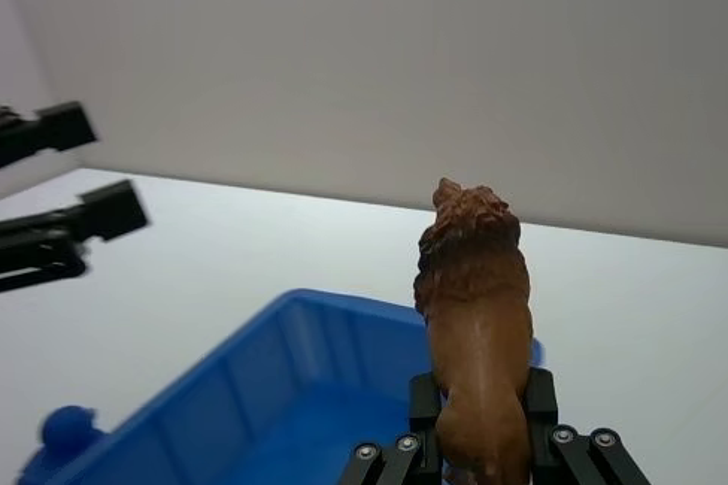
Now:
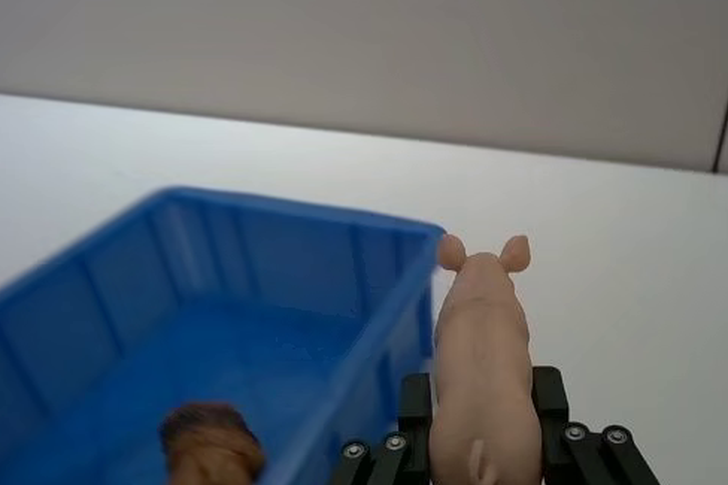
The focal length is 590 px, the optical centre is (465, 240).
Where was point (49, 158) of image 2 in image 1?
[191, 241]
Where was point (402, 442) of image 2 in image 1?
on the gripper
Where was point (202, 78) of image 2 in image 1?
[317, 164]
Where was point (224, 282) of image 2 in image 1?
[337, 372]
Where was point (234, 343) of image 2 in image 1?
[346, 432]
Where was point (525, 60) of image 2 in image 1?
[616, 149]
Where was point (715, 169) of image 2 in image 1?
out of view
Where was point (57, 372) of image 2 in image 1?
[202, 457]
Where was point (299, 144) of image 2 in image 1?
[402, 226]
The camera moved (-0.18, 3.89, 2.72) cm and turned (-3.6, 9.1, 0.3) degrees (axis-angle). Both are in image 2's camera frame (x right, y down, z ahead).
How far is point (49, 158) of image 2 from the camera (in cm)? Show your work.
Match in image 1: (191, 241)
Lens distortion: small
Corrected for the turn = (191, 241) rotated by (3.6, -9.1, -0.3) degrees = (66, 204)
Disparity in y = 204 - 158 = 46 px
Pixels from centre = 204 - 240 = -36 px
Depth = (focal length × move down - pixels from centre × move ahead) / disparity = (590 × 3.89 - (-36) × 2.72) / 46 = (2295.1 - (-97.92)) / 46 = 2393.02 / 46 = 52.0 cm
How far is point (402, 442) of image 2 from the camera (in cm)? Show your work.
Match in image 1: it moves with the camera, so can't triangulate
Depth ≈ 14.6 cm
